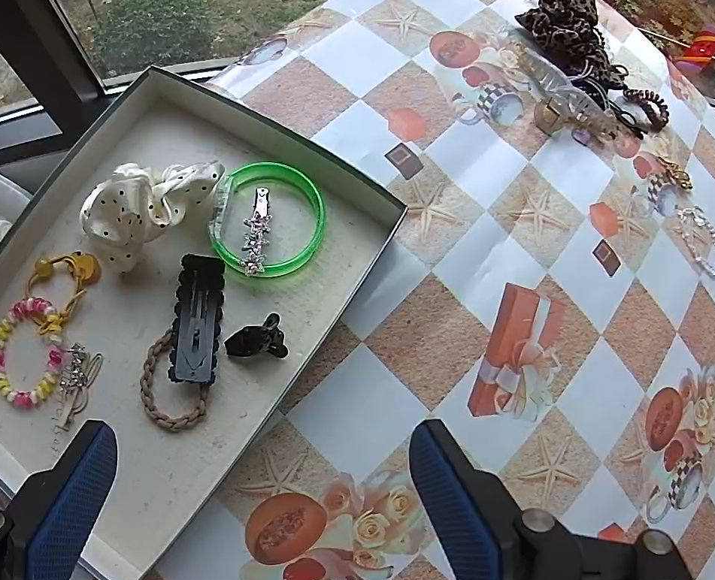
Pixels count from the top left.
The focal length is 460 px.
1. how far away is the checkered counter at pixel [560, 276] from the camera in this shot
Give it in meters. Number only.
0.323
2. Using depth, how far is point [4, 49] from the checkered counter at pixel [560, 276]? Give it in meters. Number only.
0.753
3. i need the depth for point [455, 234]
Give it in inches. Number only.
12.6
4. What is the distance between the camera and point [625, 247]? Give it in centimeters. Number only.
33.9
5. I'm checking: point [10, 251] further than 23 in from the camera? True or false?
false
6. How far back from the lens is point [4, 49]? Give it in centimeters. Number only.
46.4
